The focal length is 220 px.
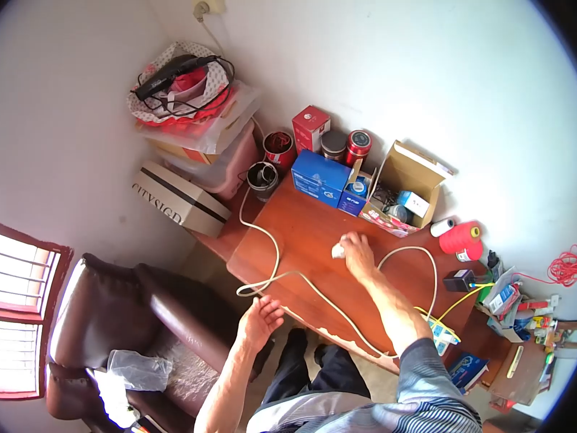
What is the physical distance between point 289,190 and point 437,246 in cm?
56.1

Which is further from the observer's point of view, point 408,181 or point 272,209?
point 272,209

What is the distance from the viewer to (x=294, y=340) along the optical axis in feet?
3.21

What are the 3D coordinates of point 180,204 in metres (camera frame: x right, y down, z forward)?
(-0.329, -0.037, 0.624)

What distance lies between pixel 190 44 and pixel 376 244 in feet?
2.93

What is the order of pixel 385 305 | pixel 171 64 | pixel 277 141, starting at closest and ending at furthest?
pixel 385 305 < pixel 171 64 < pixel 277 141

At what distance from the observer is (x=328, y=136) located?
579 mm

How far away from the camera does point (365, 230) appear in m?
0.70

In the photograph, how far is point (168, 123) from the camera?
1.761ft

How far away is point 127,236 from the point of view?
811 mm

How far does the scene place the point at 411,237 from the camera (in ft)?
2.21

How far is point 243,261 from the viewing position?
26.99 inches

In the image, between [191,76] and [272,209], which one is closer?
[191,76]

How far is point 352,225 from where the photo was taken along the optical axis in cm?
70.4

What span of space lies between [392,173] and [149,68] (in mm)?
857

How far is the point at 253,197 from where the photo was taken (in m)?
0.85

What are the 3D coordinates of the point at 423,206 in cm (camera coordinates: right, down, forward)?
(37.6, -2.8, 53.2)

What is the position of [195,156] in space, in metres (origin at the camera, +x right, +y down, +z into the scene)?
(-0.274, -0.182, 0.604)

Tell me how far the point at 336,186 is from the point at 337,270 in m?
0.24

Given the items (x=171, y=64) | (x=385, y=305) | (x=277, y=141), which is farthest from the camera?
(x=277, y=141)

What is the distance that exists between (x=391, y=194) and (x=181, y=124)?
0.68 meters

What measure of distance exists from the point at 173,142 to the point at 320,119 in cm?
40.0
